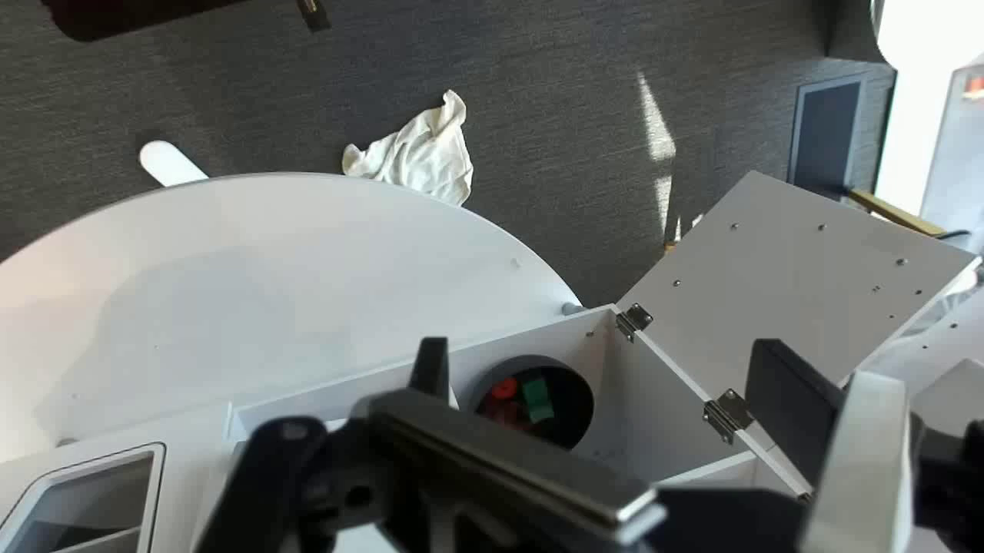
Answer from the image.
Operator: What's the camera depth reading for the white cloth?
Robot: 142.6 centimeters
